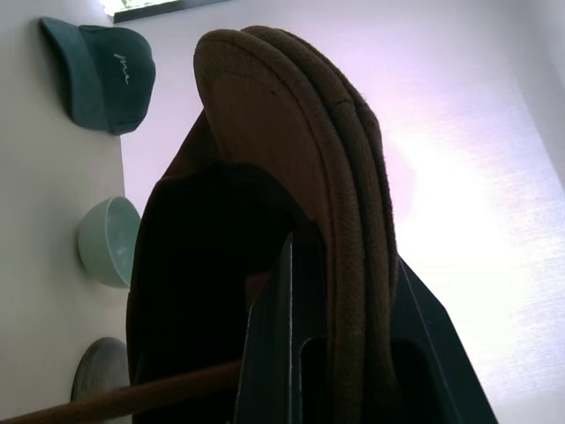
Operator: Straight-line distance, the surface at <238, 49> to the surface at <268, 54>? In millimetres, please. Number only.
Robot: 13
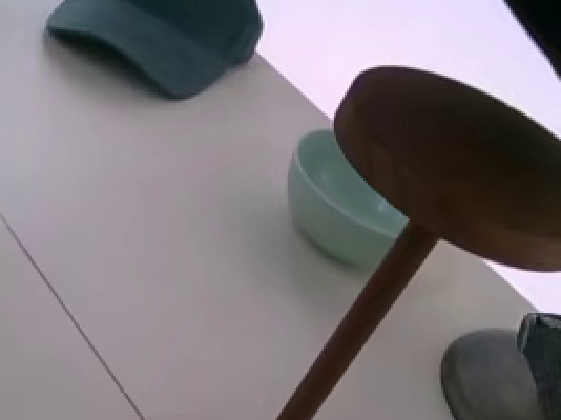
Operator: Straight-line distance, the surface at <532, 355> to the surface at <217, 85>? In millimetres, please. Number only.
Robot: 725
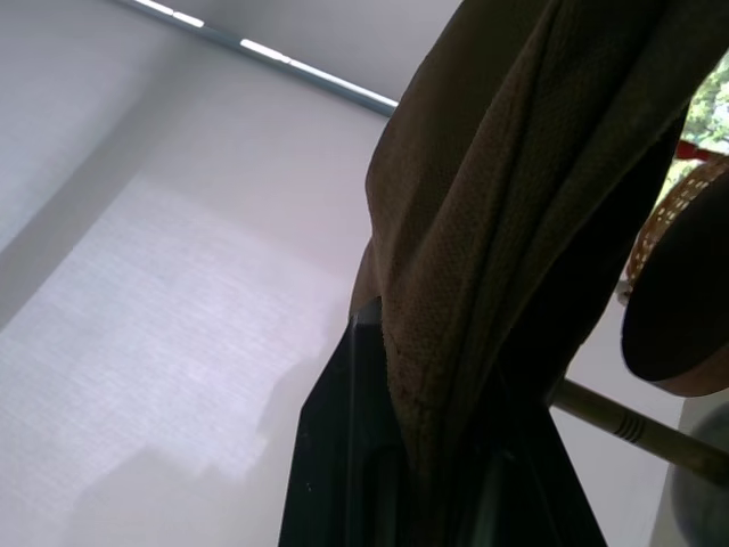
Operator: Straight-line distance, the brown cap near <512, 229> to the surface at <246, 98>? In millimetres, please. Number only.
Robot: 825
